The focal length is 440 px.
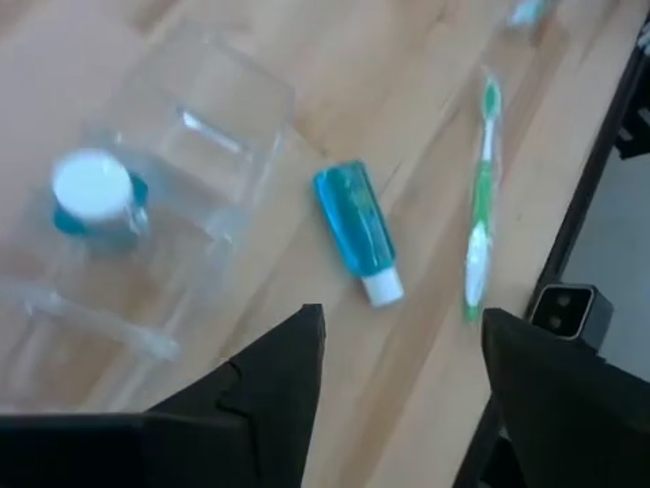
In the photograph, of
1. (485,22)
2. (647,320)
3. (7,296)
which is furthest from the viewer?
(647,320)

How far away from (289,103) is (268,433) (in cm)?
24.4

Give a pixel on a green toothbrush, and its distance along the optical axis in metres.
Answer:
(481, 244), 0.309 metres

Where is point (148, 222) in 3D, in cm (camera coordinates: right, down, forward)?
(-9.5, -1.1, 24.5)

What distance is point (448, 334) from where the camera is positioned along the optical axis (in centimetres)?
30.4

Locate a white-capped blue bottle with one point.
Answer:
(94,191)

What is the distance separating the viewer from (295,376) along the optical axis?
0.08 metres

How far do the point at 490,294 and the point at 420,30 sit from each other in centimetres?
20.5

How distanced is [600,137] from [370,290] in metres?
0.28

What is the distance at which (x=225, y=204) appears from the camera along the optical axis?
26.1 cm

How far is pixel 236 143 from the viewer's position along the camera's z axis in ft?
0.87

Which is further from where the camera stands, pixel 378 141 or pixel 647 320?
pixel 647 320

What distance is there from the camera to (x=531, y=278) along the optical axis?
33.6 centimetres

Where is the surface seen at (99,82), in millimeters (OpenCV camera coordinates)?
(-119, -86, 244)

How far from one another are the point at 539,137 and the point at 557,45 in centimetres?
9.4

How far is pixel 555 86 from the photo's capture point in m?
0.37

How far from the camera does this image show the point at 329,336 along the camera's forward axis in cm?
27.4

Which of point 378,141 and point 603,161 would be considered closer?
point 378,141

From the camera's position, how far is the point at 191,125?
25.8 centimetres
